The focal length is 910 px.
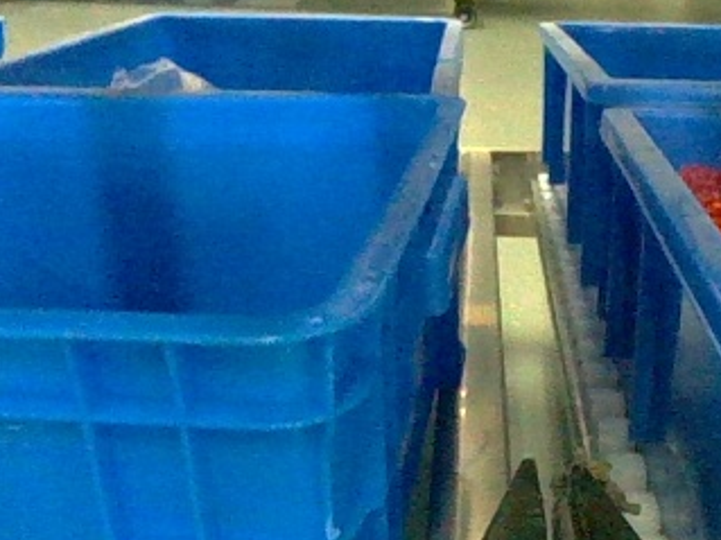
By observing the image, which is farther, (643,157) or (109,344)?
(643,157)

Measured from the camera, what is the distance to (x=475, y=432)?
0.516 meters

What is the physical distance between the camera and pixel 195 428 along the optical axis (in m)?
0.258

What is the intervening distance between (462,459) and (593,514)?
0.414 metres

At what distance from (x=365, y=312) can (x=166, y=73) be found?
2.077 feet

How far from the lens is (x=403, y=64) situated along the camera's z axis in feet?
3.335

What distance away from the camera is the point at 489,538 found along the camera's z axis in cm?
8.3

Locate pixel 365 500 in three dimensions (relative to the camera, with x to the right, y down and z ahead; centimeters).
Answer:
(0.2, 7.3, 28.9)

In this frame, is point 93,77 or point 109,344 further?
point 93,77

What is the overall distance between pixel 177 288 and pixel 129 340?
1.222 ft

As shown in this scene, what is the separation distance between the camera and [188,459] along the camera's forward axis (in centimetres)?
26.0

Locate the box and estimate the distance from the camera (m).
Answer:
(89, 392), 0.258 m

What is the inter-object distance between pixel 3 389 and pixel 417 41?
816mm

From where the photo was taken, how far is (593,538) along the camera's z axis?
0.083 meters

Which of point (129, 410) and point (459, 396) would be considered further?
point (459, 396)

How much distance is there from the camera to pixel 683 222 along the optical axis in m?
0.358

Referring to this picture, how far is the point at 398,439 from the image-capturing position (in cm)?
33.2

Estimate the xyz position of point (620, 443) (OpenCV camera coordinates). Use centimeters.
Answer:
(15.4, 10.4, 52.5)
